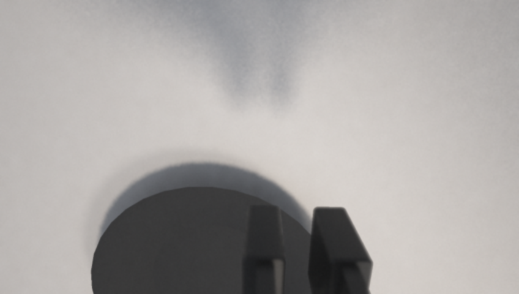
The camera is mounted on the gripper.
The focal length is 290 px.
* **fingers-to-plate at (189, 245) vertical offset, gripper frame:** 6.4 cm down
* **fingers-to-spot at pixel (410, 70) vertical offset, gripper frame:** 4.3 cm up
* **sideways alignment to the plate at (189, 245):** 5.6 cm left
